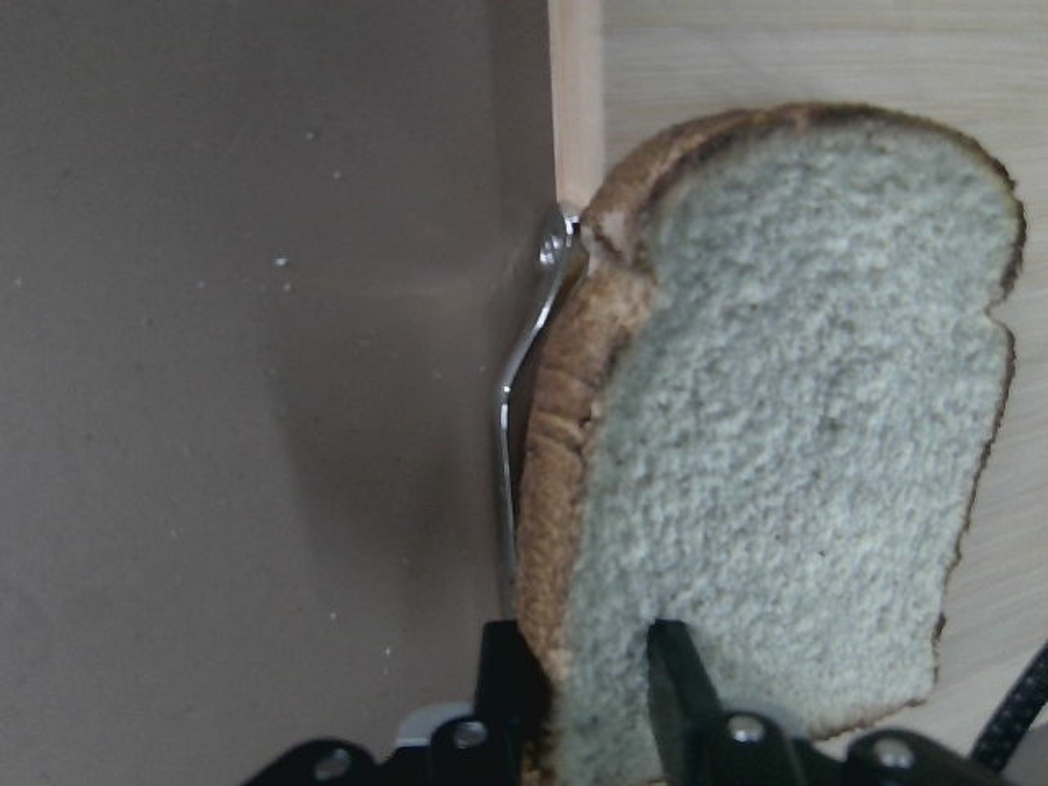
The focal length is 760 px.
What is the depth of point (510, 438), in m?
0.150
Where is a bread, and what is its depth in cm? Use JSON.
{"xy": [776, 359], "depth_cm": 13.7}
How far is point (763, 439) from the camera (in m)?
0.142
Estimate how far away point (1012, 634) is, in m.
0.218
